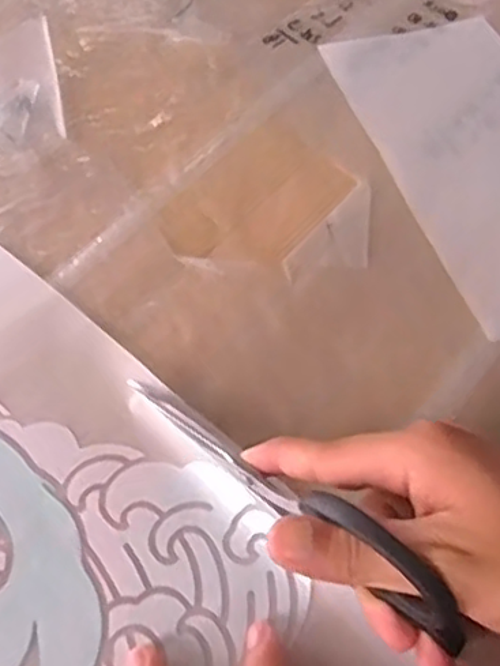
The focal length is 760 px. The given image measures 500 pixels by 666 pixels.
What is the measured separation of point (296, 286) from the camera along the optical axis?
1.338 feet

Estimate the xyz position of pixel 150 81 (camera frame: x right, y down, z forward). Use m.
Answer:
(-0.067, -0.171, 0.503)

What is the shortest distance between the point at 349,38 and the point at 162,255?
0.232 meters

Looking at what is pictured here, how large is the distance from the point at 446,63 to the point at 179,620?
38.4 centimetres

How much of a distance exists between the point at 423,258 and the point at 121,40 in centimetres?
27.7

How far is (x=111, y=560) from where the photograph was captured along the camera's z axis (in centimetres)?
33.8

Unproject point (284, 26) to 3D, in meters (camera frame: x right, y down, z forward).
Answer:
(0.025, -0.224, 0.533)

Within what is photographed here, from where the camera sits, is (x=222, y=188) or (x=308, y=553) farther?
(x=222, y=188)

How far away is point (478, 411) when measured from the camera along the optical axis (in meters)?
0.358

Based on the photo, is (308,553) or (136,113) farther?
(136,113)

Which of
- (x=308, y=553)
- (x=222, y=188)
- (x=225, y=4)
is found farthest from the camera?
(x=225, y=4)

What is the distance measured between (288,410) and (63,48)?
0.321 metres

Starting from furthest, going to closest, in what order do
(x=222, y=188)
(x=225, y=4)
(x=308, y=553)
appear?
(x=225, y=4), (x=222, y=188), (x=308, y=553)

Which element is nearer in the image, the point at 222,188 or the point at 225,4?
the point at 222,188

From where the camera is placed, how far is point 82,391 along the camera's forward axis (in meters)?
0.379

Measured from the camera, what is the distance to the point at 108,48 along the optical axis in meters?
0.525

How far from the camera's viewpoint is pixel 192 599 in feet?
1.081

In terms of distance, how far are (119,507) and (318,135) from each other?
253 mm

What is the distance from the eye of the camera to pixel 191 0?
0.551m

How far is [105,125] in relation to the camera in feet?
1.577

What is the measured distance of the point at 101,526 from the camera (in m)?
0.346

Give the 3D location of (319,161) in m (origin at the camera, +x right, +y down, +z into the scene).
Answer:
(0.043, -0.106, 0.456)

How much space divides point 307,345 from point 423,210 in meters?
0.116
